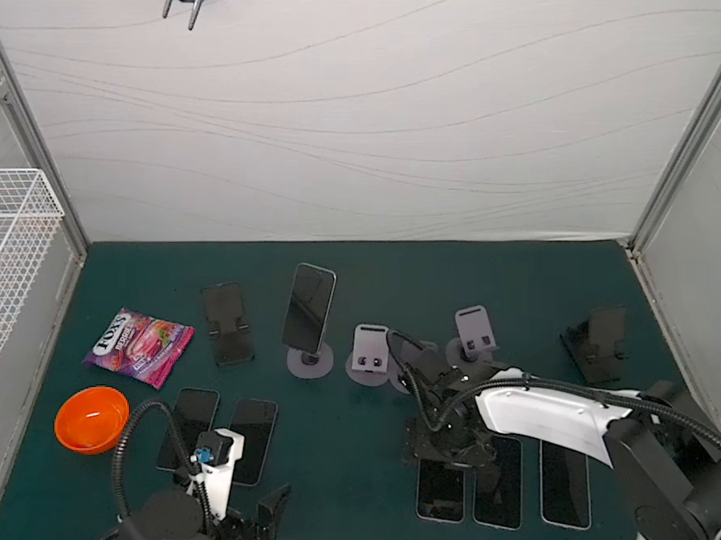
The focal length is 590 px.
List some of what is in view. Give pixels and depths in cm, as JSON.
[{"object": "black folding phone stand", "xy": [232, 322], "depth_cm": 104.4}, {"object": "grey round stand base", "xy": [304, 363], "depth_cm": 105.4}]
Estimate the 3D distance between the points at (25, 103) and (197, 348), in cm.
51.2
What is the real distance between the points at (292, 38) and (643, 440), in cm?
76.9
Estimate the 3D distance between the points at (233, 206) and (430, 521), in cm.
71.0
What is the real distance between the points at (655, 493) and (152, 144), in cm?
94.2
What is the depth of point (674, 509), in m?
0.485
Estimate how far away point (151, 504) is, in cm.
55.7
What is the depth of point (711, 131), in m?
1.043
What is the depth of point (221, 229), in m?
1.231
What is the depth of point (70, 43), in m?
0.935
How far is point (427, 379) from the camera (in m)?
0.763
